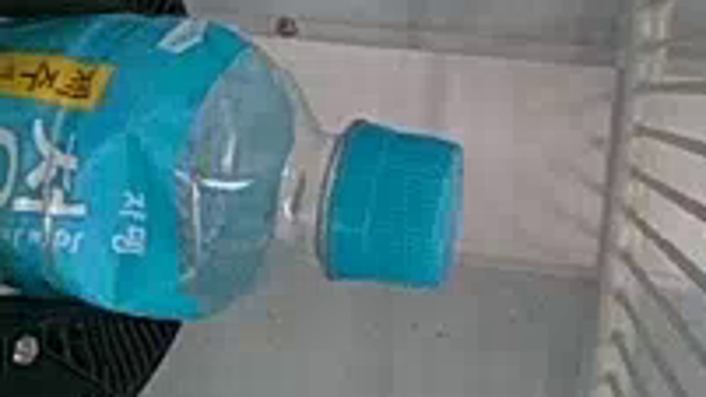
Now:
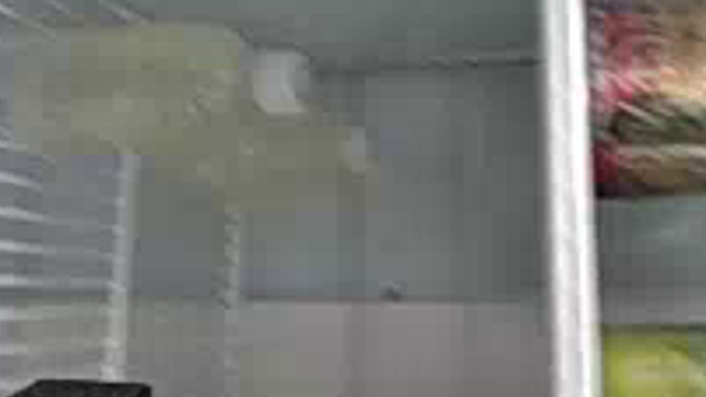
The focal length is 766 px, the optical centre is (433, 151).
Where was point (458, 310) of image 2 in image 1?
[409, 65]
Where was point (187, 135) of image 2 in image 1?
out of view
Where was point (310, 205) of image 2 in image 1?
out of view
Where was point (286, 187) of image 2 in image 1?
out of view
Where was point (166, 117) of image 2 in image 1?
out of view
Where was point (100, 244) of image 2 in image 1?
out of view
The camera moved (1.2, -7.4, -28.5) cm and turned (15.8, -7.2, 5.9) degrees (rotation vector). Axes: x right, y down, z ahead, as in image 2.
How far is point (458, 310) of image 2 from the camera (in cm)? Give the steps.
Same point in image 1: (409, 65)
Lens distortion: small
Without the rotation = (409, 65) rotated by (-15.8, 7.2, -5.9) degrees = (508, 276)
Shift in x = 508 - 458 = 50 px
Pixels from centre = 508 - 433 = 75 px
Depth = (focal length × move right - pixels from centre × move ahead) / shift = (766 × 1.2 - 75 × (-28.5)) / 50 = (919.2 - (-2137.5)) / 50 = 3056.7 / 50 = 61.1 cm
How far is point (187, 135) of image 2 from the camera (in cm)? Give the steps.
Same point in image 1: out of view, so can't triangulate
Estimated depth ≈ 37.2 cm
